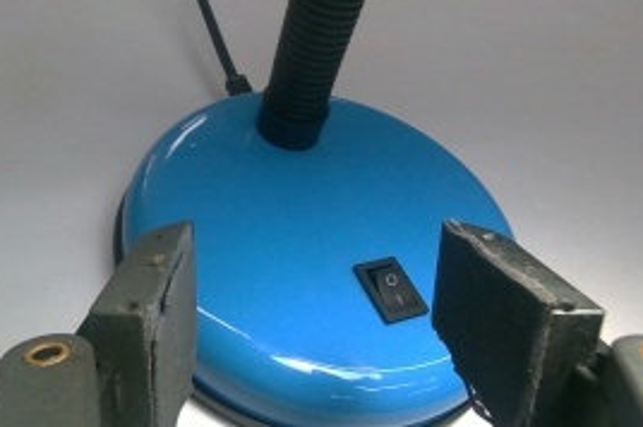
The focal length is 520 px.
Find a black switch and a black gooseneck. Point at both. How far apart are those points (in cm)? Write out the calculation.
Black switch: pixel (397, 298), depth ≈ 15.3 cm
Black gooseneck: pixel (310, 8), depth ≈ 15.4 cm
Offset in the image plane ≈ 8.9 cm
Depth offset = 15.4 - 15.3 = 0.1 cm
Total distance = sqrt(offset in the image plane^2 + depth offset^2) = sqrt(8.9^2 + 0.1^2) = 8.9 cm
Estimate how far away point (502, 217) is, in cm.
18.8
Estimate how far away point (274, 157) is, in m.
0.18
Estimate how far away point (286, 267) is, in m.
0.15
